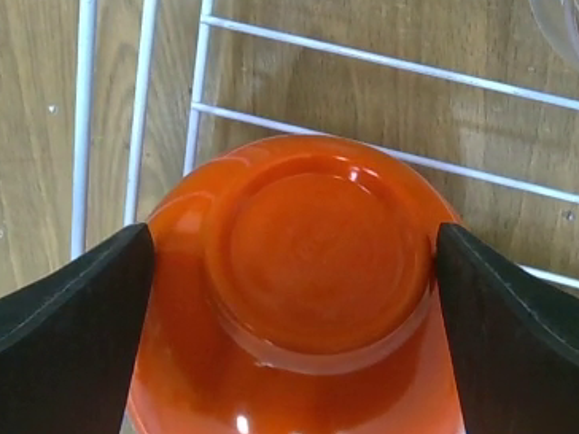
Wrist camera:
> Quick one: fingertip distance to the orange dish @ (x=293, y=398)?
37 mm.
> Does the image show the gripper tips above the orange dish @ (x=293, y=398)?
Yes.
